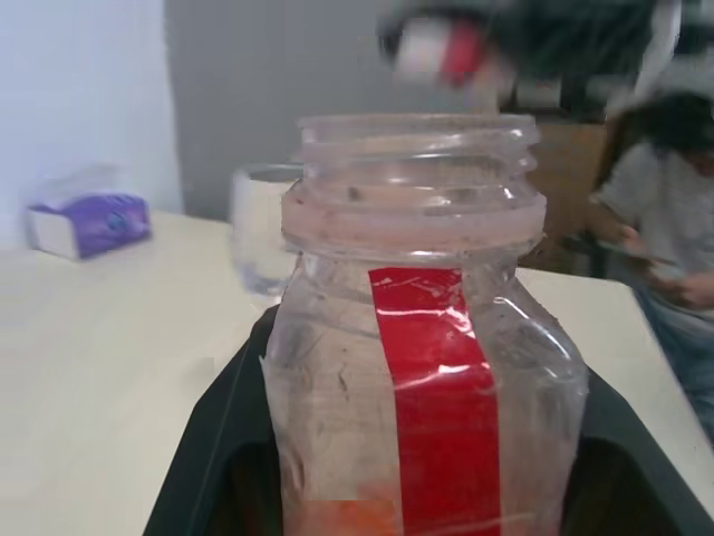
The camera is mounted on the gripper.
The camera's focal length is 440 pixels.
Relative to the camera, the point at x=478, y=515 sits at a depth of 6 cm.
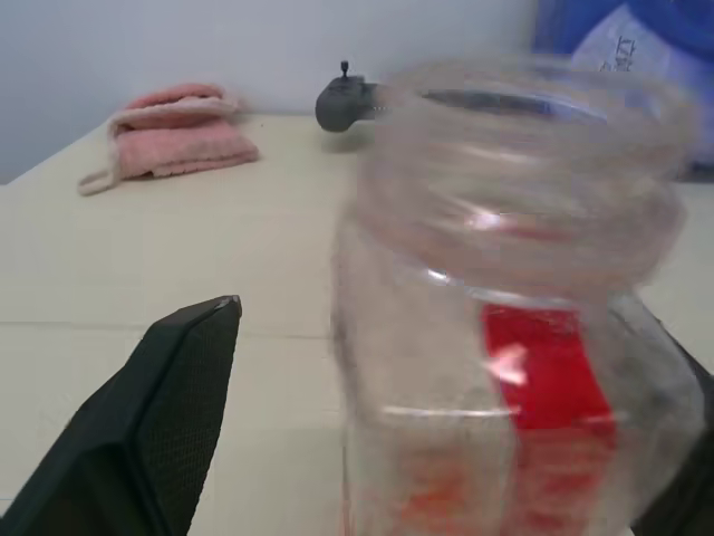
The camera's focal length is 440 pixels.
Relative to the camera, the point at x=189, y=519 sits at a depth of 7 cm.
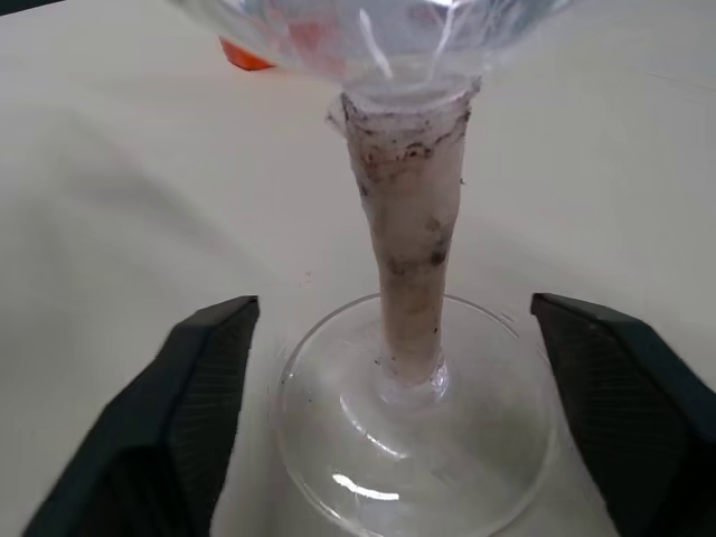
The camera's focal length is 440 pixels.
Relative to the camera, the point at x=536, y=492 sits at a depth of 9 cm.
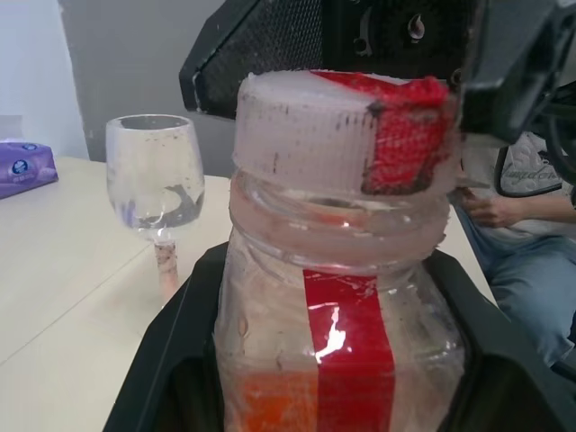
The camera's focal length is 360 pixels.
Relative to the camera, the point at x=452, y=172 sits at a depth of 6 cm.
